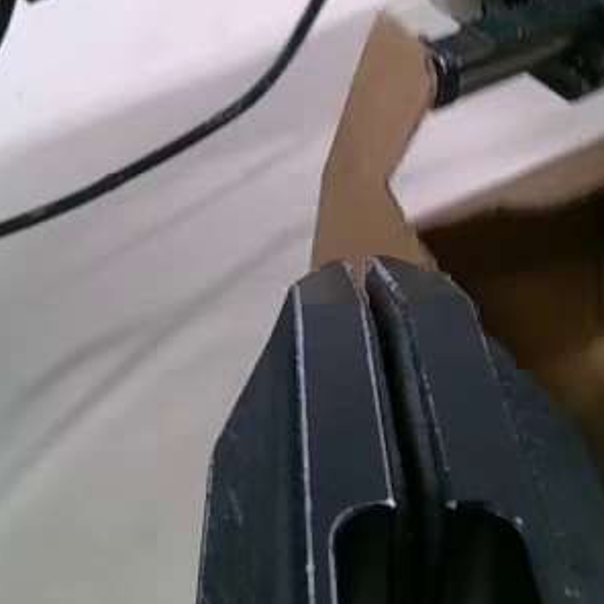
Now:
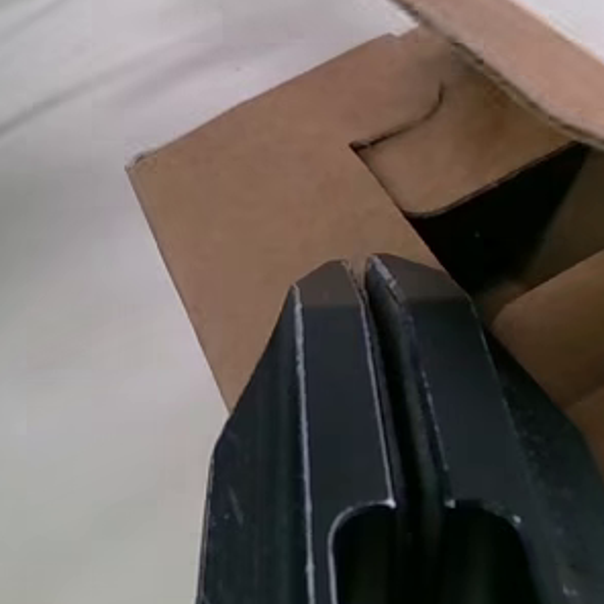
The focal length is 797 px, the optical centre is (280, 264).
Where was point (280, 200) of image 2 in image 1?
hidden
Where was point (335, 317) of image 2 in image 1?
on the gripper
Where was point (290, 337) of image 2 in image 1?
on the gripper
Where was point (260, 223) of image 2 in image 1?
hidden
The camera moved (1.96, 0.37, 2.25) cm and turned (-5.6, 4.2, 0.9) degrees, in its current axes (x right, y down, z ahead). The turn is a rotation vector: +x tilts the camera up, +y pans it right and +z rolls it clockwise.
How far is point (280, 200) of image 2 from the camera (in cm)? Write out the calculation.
Match in image 1: hidden, so can't triangulate
Depth by eye ~ 12.6 cm
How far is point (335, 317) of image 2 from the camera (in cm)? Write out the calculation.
Match in image 1: it moves with the camera, so can't triangulate
Depth by eye ~ 7.6 cm
